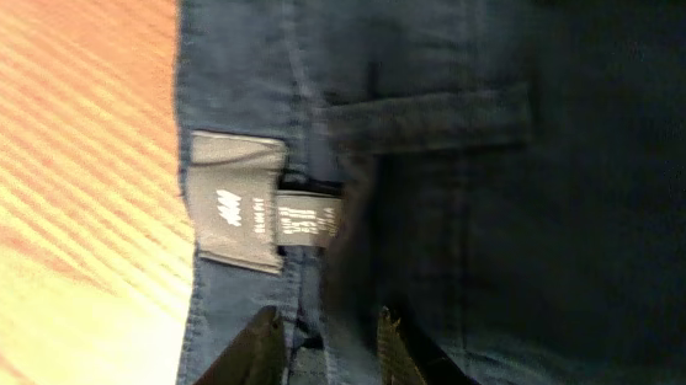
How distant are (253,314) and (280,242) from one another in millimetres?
28

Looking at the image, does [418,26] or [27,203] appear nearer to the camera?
[418,26]

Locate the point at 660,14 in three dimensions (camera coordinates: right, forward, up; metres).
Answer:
(0.077, 0.097, 0.043)

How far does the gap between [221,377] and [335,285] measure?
0.215 feet

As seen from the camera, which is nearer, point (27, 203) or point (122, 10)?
point (122, 10)

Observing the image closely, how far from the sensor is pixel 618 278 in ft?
0.378

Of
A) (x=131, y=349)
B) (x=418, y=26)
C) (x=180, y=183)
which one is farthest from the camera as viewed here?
(x=131, y=349)

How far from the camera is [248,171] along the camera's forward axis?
122mm

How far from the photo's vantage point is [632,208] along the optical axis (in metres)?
0.111

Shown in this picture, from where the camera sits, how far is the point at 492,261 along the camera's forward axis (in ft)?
0.393

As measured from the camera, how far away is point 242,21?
114 millimetres

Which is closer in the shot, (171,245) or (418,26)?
(418,26)

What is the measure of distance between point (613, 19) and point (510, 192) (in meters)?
0.050

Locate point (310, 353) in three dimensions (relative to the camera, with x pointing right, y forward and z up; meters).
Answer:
(-0.011, 0.131, -0.053)

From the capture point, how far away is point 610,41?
4.03 inches

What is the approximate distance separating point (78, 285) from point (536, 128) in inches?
6.52

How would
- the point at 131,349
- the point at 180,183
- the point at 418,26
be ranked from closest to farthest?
the point at 418,26 → the point at 180,183 → the point at 131,349

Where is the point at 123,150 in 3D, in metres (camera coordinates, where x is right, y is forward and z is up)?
(-0.073, 0.130, 0.014)

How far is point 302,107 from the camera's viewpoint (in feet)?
0.386

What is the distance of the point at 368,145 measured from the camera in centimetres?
11.7

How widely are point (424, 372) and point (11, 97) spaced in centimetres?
15.8

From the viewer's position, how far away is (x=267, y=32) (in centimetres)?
11.4

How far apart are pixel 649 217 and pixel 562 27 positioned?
5.7cm
